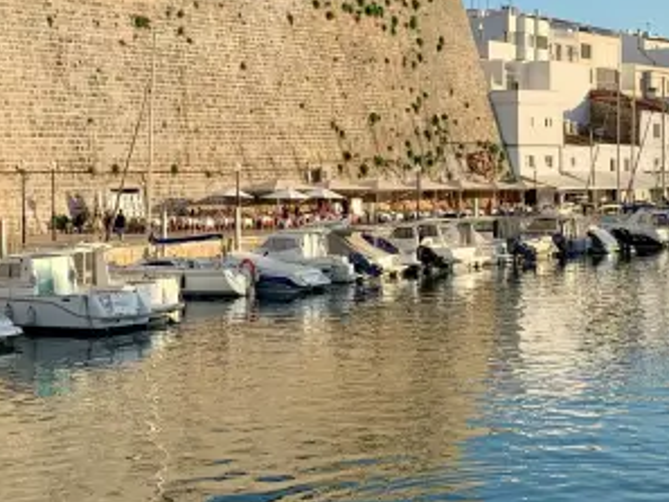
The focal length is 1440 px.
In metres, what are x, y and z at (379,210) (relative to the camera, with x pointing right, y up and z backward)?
(1.64, 1.46, -52.20)

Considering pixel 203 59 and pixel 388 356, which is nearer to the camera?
pixel 388 356

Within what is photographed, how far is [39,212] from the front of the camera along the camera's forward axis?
135 ft

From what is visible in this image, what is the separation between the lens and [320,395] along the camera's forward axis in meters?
20.8

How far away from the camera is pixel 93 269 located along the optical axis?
30051 mm

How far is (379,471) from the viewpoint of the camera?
1554 centimetres

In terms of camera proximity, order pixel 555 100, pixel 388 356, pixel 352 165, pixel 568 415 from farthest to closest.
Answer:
pixel 555 100
pixel 352 165
pixel 388 356
pixel 568 415

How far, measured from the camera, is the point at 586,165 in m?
69.3

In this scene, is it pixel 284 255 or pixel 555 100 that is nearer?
pixel 284 255

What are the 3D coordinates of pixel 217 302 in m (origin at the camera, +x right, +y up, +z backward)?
(-2.86, -1.27, -35.14)

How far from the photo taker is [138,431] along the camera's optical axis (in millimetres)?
18265

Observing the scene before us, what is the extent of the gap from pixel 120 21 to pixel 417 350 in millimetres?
23379

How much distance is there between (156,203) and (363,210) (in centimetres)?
917

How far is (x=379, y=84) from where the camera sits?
5649 cm

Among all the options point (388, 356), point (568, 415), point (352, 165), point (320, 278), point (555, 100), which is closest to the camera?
point (568, 415)

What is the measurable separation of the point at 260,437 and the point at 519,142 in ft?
162

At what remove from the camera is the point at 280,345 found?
26.7m

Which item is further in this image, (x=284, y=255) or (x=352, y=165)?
(x=352, y=165)

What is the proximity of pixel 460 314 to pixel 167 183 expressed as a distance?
53.1ft

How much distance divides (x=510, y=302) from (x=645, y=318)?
14.4 ft

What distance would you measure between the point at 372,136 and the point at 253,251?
1701 centimetres

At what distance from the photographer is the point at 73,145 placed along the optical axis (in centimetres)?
4281

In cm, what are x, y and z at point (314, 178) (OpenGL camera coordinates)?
(-72, 255, -5128)
